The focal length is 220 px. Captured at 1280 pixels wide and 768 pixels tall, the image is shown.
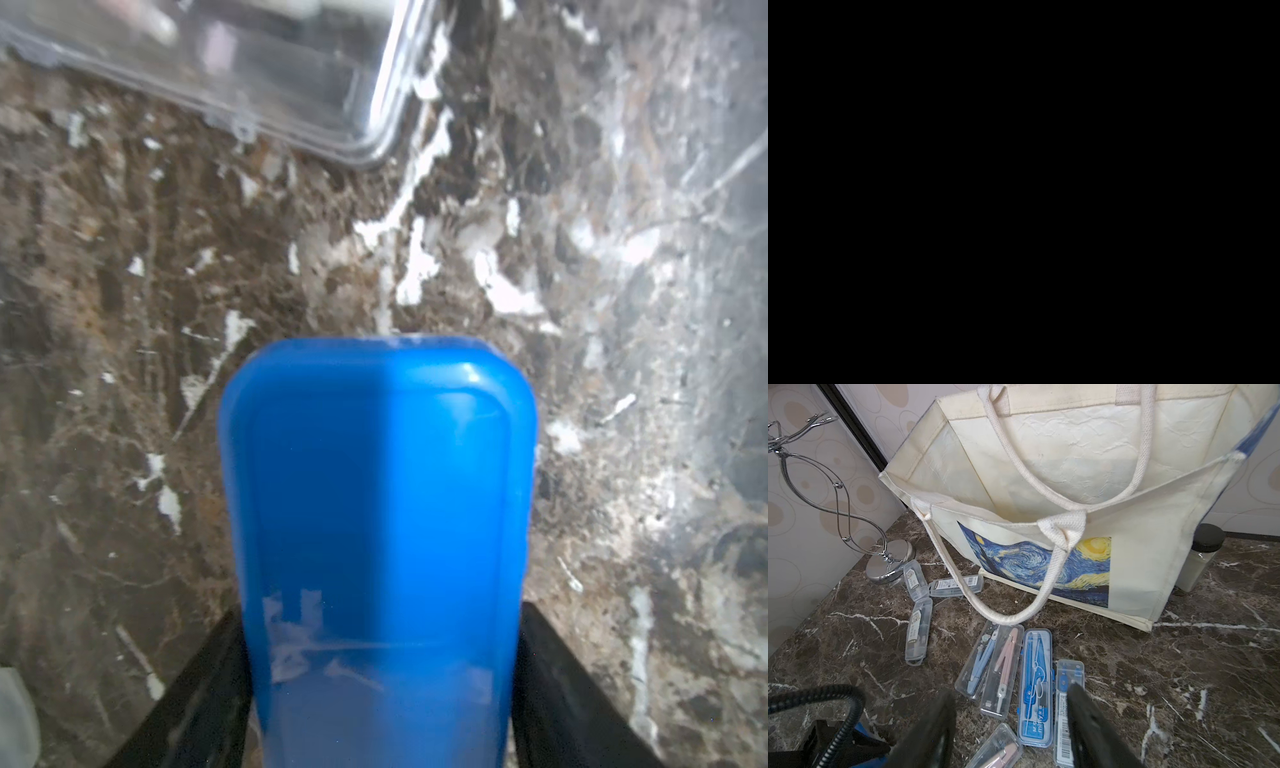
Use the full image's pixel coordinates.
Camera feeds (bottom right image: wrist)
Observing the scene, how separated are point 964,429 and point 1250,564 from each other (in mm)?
519

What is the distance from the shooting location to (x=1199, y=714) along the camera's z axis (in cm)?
29.3

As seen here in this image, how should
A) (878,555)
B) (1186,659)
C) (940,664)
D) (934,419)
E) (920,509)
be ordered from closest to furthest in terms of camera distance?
(920,509)
(934,419)
(1186,659)
(940,664)
(878,555)

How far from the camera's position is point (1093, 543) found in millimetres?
256

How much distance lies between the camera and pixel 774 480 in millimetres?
496

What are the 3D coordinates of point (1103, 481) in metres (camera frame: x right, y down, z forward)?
(0.115, -0.130, 0.325)

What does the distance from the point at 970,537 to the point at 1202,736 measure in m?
0.387

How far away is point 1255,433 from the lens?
5.59 inches

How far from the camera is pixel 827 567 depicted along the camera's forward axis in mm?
628

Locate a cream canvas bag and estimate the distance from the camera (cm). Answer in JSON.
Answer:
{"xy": [1153, 582], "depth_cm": 25.9}

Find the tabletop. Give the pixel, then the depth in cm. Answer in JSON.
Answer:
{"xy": [1202, 684], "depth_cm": 31.1}

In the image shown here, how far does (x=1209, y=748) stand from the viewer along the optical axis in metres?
0.274

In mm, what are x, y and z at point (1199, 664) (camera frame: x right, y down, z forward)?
(250, 117, 325)

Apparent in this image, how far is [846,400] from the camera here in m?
0.573

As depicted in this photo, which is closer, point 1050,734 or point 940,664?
point 1050,734

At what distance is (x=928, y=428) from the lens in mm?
304

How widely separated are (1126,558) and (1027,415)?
211mm

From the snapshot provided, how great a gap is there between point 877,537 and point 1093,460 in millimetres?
778

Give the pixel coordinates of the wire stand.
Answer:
[889,566]
